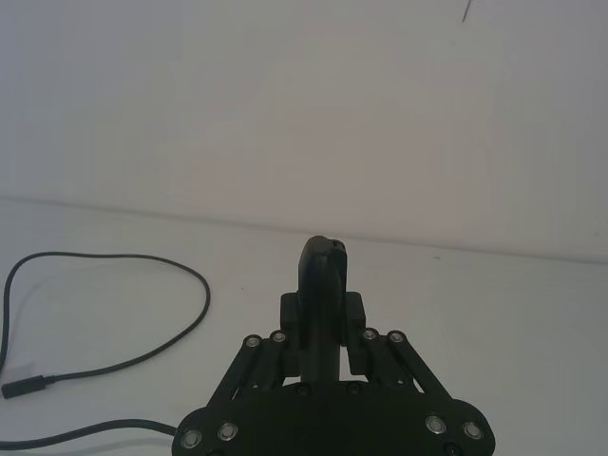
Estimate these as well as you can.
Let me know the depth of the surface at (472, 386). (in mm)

Somewhere near 339 mm.

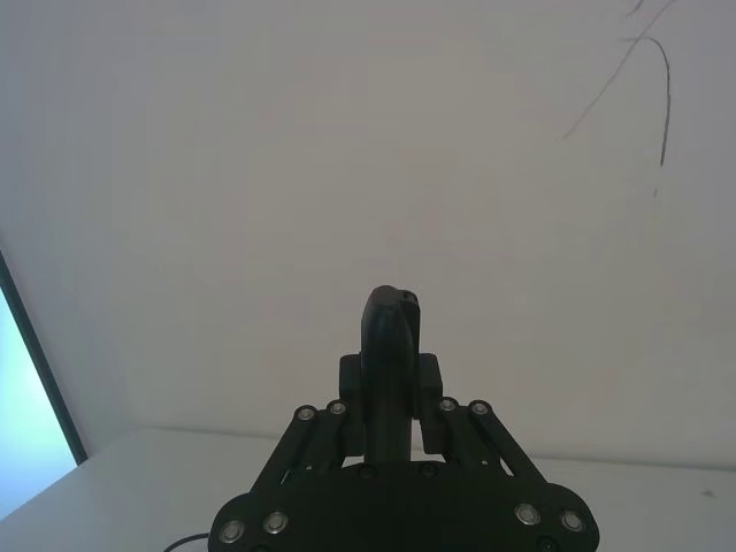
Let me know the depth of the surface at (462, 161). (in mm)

Somewhere near 431 mm.

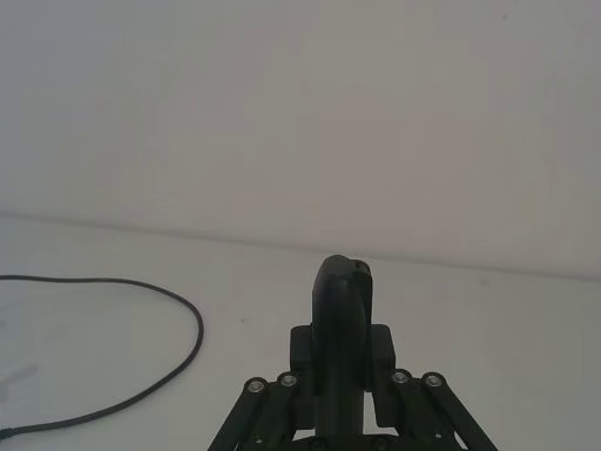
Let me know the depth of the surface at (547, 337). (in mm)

Somewhere near 436 mm.

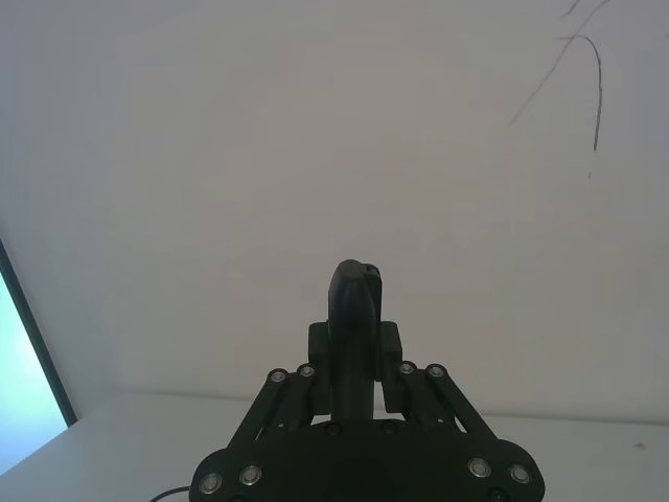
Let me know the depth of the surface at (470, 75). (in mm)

Somewhere near 394 mm.

